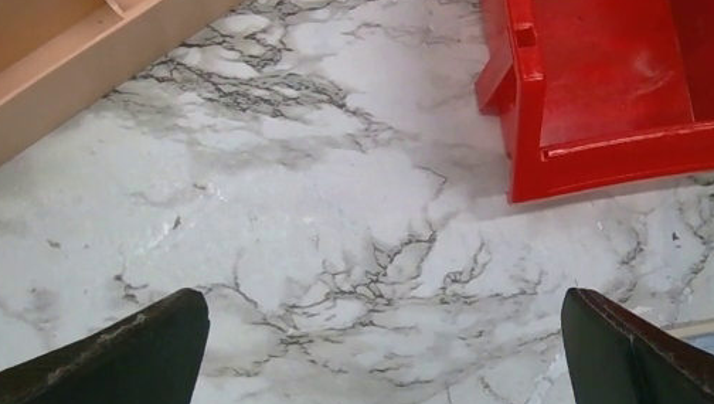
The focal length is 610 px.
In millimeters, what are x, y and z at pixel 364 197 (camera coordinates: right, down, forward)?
(4, -2, 294)

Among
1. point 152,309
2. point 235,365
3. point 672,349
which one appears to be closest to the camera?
point 672,349

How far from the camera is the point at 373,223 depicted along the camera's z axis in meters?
0.292

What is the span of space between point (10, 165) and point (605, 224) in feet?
0.924

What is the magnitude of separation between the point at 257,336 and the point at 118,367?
0.184m

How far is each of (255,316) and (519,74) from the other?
159 millimetres

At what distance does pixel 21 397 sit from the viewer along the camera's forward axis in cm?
8.5

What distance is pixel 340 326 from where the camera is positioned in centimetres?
28.6

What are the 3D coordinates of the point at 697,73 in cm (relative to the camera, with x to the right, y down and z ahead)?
(16.8, -6.4, 28.9)

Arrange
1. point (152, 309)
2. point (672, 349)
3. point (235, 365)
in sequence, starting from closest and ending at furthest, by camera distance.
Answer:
point (672, 349)
point (152, 309)
point (235, 365)

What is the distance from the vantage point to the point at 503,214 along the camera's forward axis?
0.292m

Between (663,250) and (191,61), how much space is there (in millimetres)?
247

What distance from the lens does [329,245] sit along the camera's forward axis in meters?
0.291

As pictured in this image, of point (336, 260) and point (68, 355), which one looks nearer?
point (68, 355)

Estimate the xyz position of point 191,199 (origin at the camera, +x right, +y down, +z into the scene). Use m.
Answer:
(-0.076, -0.001, 0.295)

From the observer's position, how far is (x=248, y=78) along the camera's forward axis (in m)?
0.302

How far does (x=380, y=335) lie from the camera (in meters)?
0.285

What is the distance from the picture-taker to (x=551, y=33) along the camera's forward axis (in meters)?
0.303

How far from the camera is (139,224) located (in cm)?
29.3

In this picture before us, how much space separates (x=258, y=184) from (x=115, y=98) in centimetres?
7.8

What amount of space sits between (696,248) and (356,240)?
0.169 m

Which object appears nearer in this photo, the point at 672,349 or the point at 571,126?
the point at 672,349
